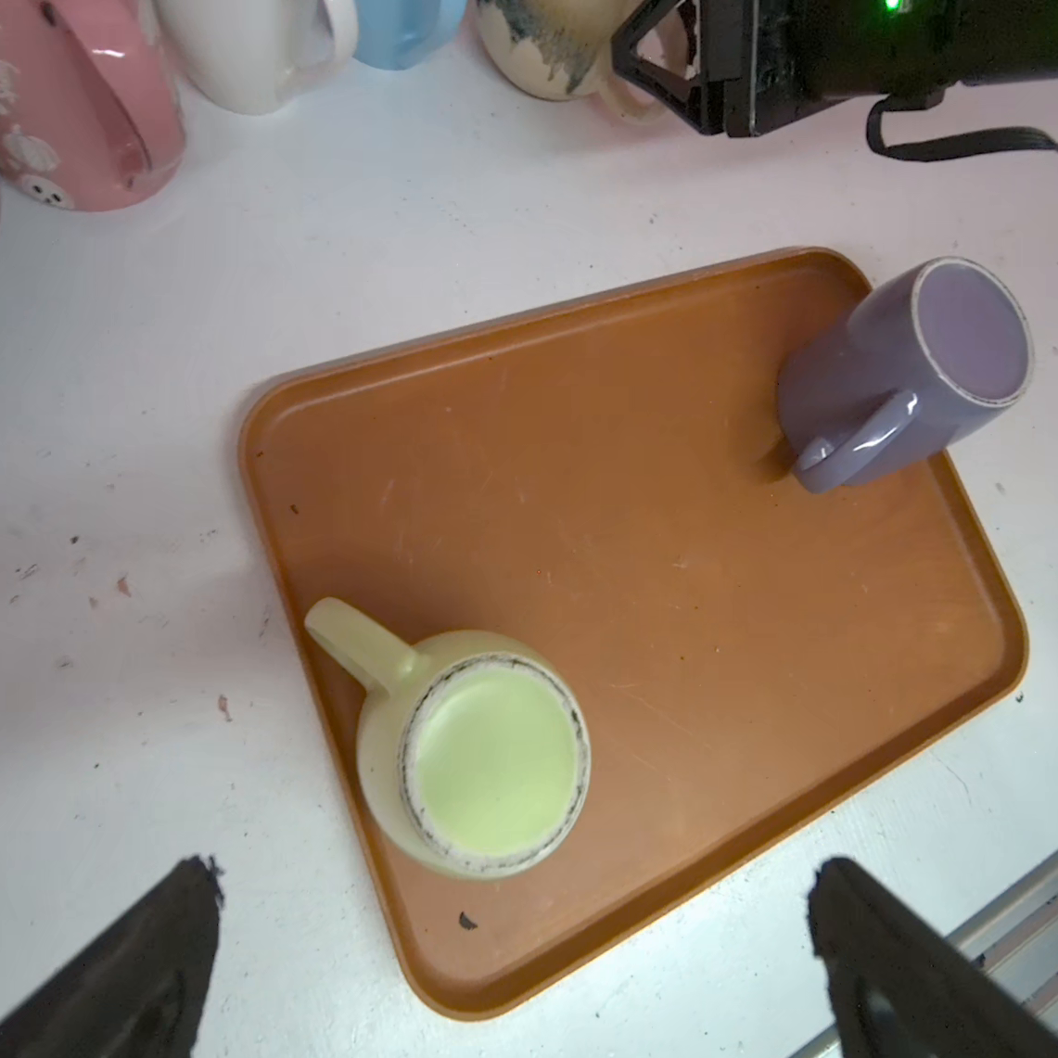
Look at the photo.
Prompt: Of the cream mug at pixel x=470, y=728 or the lavender mug at pixel x=915, y=368, which would a left-moving sweep hit last?
A) the cream mug B) the lavender mug
Response: A) the cream mug

Prompt: Suppose the photo is turned upside down. Does the cream mug at pixel x=470, y=728 end up nearer the bottom than the lavender mug at pixel x=915, y=368?
A) no B) yes
Response: A) no

Prompt: If the aim is to nudge the blue mug at pixel x=390, y=52 so it ends up nearer the lavender mug at pixel x=915, y=368, should the gripper contact the blue mug at pixel x=390, y=52 on its right or left side from the camera's perspective?
A) left B) right
Response: A) left

